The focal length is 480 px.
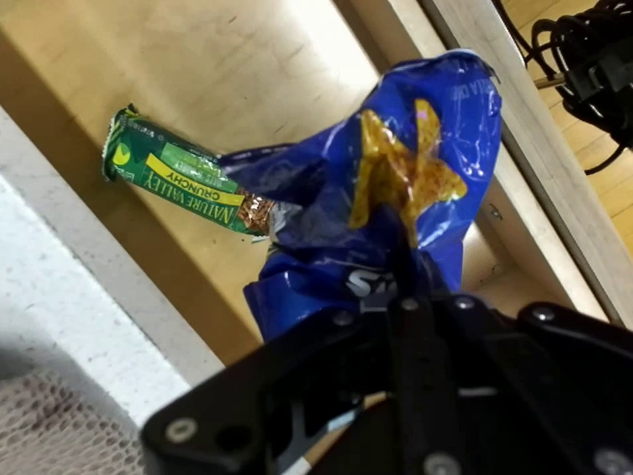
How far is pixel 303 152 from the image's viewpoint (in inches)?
5.80

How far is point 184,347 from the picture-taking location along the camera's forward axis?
232 millimetres

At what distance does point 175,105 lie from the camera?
333 mm

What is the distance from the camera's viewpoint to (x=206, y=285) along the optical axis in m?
0.364

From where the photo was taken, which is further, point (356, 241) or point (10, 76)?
point (10, 76)

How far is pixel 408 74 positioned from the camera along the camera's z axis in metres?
0.160

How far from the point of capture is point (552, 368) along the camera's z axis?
0.095 metres

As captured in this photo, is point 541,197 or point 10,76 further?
point 10,76

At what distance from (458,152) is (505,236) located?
0.197 metres

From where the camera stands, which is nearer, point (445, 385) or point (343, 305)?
point (445, 385)

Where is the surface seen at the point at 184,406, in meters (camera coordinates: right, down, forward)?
(-0.025, 0.032, 0.093)

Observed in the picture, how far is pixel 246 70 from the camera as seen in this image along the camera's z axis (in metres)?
0.328

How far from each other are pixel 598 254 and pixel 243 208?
0.211 metres

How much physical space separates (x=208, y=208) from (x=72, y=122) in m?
0.111

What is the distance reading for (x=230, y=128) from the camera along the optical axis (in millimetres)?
336

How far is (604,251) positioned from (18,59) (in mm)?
373

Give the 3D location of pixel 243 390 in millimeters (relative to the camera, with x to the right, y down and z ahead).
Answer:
(-15, 31, 97)

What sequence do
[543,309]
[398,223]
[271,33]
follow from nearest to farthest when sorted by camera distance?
[543,309], [398,223], [271,33]

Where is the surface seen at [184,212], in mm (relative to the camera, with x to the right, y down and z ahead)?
(-96, -18, 351)

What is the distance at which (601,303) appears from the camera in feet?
0.878

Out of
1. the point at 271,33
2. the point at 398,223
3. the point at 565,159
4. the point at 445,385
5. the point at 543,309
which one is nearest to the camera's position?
the point at 445,385

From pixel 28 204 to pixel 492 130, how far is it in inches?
7.05

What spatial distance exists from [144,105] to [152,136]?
0.032 meters
